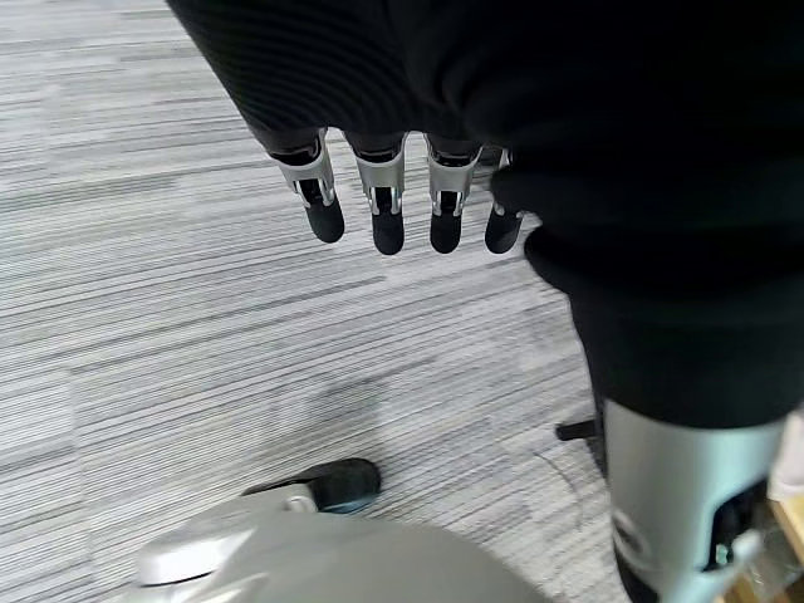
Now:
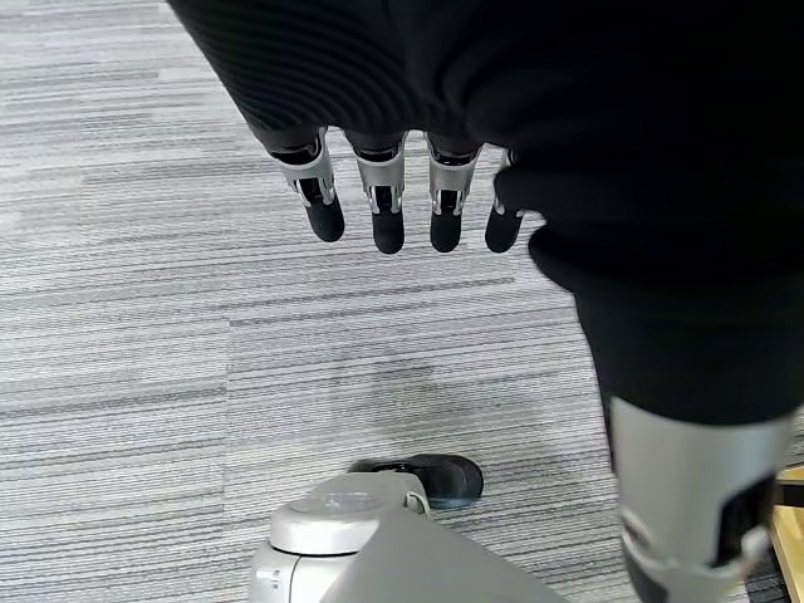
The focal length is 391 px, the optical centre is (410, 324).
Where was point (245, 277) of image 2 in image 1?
[83, 316]
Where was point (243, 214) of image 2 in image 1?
[69, 246]
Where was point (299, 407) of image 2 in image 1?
[169, 449]
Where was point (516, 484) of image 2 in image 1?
[413, 470]
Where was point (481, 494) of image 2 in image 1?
[380, 489]
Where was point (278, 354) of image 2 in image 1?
[134, 396]
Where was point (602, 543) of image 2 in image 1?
[496, 505]
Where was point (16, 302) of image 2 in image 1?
out of view
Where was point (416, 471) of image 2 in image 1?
[308, 483]
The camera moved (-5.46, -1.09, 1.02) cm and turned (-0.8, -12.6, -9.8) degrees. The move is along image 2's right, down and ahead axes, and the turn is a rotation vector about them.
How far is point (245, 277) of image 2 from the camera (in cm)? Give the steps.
Same point in image 1: (83, 316)
Lens distortion: small
With the camera's turn undone = (83, 316) rotated by (0.8, 12.6, 9.8) degrees = (213, 271)
Shift in x = 213 − 245 = -32 px
Pixels from centre = 213 − 410 = -197 px
Depth = (focal length × move right − pixels from centre × move ahead) / shift = (391 × (-5.46) − (-197) × 1.02) / (-32) = (-2134.86 − (-200.94)) / (-32) = -1933.92 / (-32) = 60.4 cm
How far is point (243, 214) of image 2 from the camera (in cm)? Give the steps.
Same point in image 1: (69, 246)
Lens distortion: small
With the camera's turn undone = (69, 246) rotated by (0.8, 12.6, 9.8) degrees = (212, 209)
Shift in x = 212 − 243 = -31 px
Pixels from centre = 212 − 410 = -198 px
Depth = (focal length × move right − pixels from centre × move ahead) / shift = (391 × (-5.46) − (-198) × 1.02) / (-31) = (-2134.86 − (-201.96)) / (-31) = -1932.9 / (-31) = 62.4 cm
